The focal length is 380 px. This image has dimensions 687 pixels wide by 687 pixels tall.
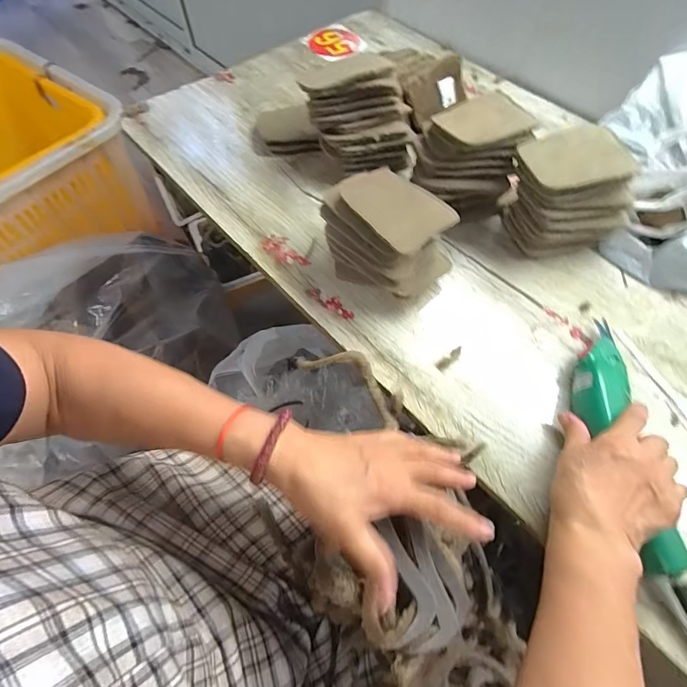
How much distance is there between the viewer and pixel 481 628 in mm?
357

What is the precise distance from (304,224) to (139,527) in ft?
1.309

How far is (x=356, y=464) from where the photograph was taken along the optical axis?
276mm

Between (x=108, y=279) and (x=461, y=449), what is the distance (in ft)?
2.504

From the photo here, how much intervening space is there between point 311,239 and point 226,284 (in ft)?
1.608

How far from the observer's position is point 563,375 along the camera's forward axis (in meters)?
0.419

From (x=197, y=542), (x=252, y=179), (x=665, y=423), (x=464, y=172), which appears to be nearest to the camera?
(x=197, y=542)

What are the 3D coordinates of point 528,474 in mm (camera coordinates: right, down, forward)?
(180, 127, 365)

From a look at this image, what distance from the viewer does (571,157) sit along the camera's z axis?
1.339 ft

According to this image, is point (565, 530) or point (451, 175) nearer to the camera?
point (565, 530)

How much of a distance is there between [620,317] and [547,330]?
0.100 m

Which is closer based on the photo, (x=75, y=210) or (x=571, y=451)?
(x=571, y=451)

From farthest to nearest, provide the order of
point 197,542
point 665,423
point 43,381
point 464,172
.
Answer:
point 464,172, point 665,423, point 197,542, point 43,381

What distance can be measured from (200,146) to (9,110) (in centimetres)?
92.9

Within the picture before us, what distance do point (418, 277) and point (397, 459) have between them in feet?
0.694

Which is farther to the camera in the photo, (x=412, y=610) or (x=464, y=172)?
(x=464, y=172)

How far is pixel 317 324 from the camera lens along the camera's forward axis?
44.9 cm

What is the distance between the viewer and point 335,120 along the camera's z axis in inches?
19.63

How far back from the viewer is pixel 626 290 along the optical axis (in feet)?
1.565

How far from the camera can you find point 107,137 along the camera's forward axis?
2.905 ft

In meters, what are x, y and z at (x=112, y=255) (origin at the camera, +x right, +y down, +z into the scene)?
(-0.475, -0.181, 0.783)

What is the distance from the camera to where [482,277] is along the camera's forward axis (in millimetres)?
485

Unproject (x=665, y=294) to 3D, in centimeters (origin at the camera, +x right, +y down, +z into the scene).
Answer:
(40.9, -6.2, 47.7)
